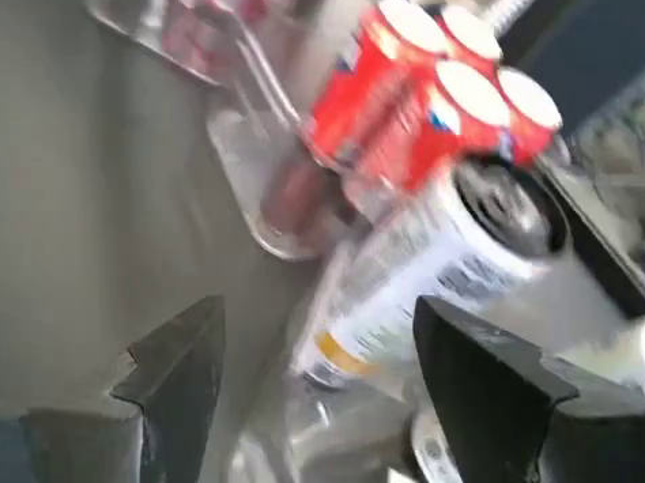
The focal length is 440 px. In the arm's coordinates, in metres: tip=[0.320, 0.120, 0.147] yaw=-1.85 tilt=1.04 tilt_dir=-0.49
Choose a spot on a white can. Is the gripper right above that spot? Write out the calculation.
White can: pixel (441, 253)
Going straight down, the gripper lands at: (194, 444)
Gap right in the image ≈ 0.060 m
Gap up in the image ≈ 0.043 m
Image right, in the arm's axes = (cos(yaw), sin(yaw)) = (cos(-1.85), sin(-1.85)) = (-0.276, -0.961)
Image up, in the arm's axes = (-sin(yaw), cos(yaw)) = (0.961, -0.276)
Move = gap right · image right + gap up · image up = 0.060 · (-0.276, -0.961) + 0.043 · (0.961, -0.276) = (0.025, -0.070) m
Target = tip + move = (0.320, 0.120) + (0.025, -0.070) = (0.345, 0.050) m
Distance to move = √(0.025² + (-0.070)²) = 0.074 m
Lined up (within 0.02 m)? 0.074 ≥ 0.02, so no
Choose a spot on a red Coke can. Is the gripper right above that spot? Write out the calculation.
Red Coke can: pixel (448, 121)
Going straight down, the gripper lands at: (194, 444)
Gap right in the image ≈ 0.118 m
Gap up in the image ≈ 0.174 m
Image right, in the arm's axes = (cos(yaw), sin(yaw)) = (cos(-1.85), sin(-1.85)) = (-0.276, -0.961)
Image up, in the arm's axes = (-sin(yaw), cos(yaw)) = (0.961, -0.276)
Move = gap right · image right + gap up · image up = 0.118 · (-0.276, -0.961) + 0.174 · (0.961, -0.276) = (0.135, -0.161) m
Target = tip + move = (0.320, 0.120) + (0.135, -0.161) = (0.455, -0.041) m
Distance to move = √(0.135² + (-0.161)²) = 0.210 m
Lined up (within 0.02 m)? 0.210 ≥ 0.02, so no
